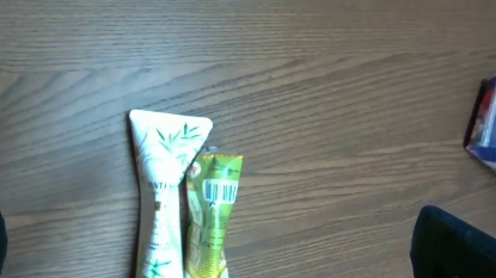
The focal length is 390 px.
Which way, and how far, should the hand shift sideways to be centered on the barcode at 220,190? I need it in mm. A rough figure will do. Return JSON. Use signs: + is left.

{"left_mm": -15}

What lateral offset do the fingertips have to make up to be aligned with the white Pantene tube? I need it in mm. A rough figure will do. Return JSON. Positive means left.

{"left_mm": 30}

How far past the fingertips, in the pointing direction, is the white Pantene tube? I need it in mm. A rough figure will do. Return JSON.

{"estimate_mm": 229}

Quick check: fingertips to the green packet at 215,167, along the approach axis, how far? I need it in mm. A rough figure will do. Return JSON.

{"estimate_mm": 201}

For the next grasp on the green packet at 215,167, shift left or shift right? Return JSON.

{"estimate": "right"}

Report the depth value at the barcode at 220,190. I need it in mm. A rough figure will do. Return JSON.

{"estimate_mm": 331}

